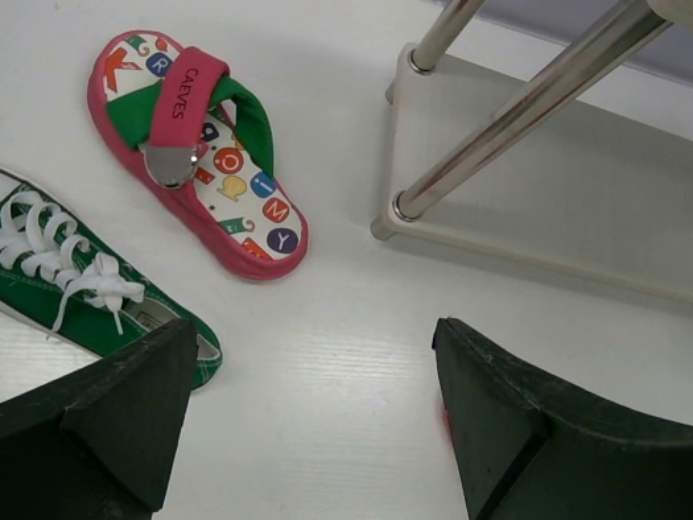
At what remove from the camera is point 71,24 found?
0.47 meters

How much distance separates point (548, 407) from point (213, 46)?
52.3 cm

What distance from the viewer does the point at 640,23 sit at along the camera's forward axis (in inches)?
9.23

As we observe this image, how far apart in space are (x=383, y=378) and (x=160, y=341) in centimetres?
38.3

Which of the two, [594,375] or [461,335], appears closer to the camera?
[461,335]

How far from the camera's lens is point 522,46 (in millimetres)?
663

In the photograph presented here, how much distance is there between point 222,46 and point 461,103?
0.810ft

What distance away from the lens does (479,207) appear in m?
0.49

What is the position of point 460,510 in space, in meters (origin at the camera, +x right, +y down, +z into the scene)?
(0.105, 0.232, 0.475)

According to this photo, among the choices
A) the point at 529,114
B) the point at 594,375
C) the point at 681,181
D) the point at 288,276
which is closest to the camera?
the point at 529,114

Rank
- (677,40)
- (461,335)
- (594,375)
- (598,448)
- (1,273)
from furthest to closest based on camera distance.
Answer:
(677,40) > (594,375) > (1,273) > (461,335) > (598,448)

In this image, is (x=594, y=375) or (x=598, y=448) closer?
(x=598, y=448)

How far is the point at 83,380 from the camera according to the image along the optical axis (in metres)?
0.10

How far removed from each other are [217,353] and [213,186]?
0.15 meters

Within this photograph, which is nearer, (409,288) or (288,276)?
(288,276)

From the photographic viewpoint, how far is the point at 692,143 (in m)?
0.63

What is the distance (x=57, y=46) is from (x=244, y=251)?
26.0 centimetres

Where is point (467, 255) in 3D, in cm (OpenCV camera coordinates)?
(12.9, -0.5, 55.2)

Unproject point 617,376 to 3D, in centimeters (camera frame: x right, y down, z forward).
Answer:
(30.1, 13.0, 57.4)

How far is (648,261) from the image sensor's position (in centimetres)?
54.9

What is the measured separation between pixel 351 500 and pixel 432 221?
25.8cm

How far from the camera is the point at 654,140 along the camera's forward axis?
1.982 ft

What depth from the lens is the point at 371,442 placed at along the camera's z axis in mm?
465
